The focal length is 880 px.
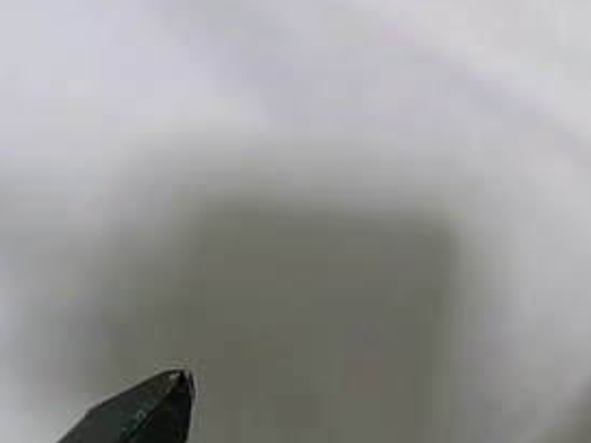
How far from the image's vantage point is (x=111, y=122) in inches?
4.76

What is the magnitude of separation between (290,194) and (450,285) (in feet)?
0.111

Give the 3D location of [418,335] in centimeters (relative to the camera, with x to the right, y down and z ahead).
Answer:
(2.1, 1.9, 14.5)

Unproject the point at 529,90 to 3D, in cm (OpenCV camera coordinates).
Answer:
(4.0, -2.3, 15.0)

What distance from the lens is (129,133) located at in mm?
121

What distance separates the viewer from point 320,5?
13.9cm

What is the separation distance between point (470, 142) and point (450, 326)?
0.031 metres

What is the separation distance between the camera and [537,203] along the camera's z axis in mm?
149

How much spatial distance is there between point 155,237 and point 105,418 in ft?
0.111

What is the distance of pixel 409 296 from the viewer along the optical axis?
143mm

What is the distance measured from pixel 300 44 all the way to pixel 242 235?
0.031 m

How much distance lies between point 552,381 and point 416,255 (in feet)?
0.128

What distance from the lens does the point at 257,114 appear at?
130 mm

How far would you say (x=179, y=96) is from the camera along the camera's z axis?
4.93 inches

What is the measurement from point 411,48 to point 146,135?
47 mm

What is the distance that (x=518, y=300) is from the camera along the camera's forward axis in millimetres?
150

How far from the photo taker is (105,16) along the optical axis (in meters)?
0.124

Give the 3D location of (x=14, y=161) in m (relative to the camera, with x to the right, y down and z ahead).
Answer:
(-0.035, -0.007, 0.116)
